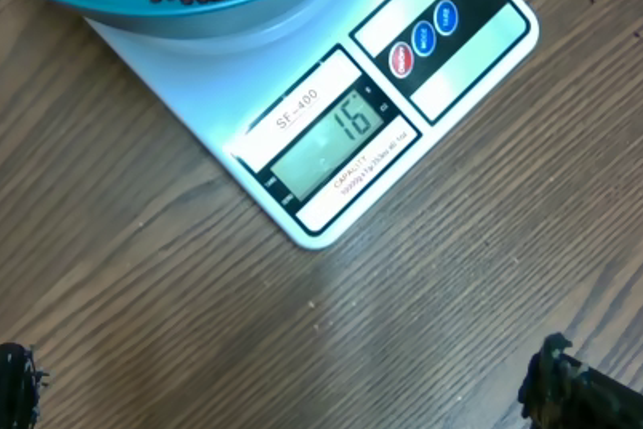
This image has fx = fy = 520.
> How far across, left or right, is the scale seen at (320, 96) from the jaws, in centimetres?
My estimate is 1.4 cm right.
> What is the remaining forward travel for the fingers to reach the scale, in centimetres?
15.2 cm.
